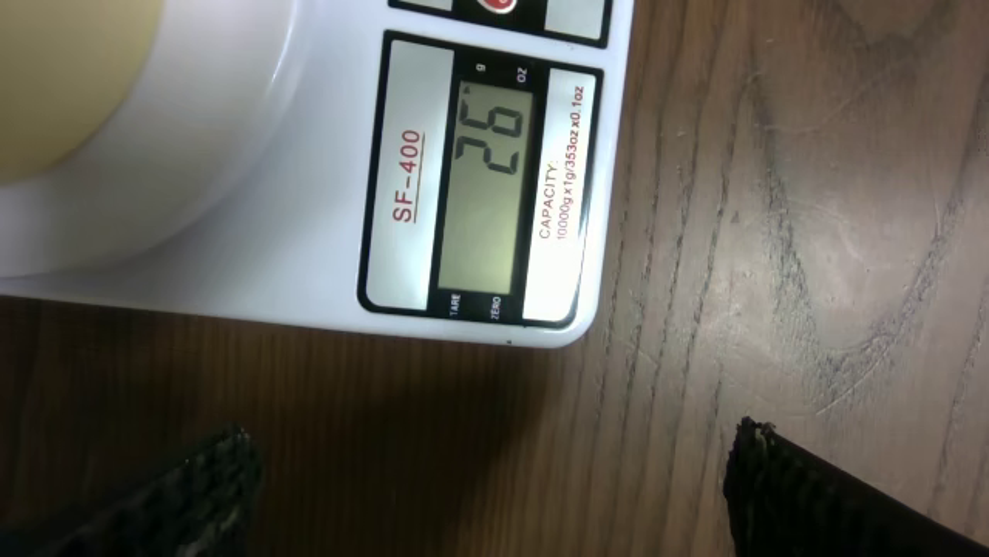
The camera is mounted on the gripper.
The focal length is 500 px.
| the scale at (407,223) distance along gripper axis (m) | 0.047 |
| the display at (492,129) alignment move from the tool axis (m; use signs: + is right and up) | [-0.001, 0.050] |
| gripper centering move for the scale (m; use signs: + is right and up) | [-0.022, 0.030] |
| end effector to the display at (492,129) axial (m) | 0.060 |
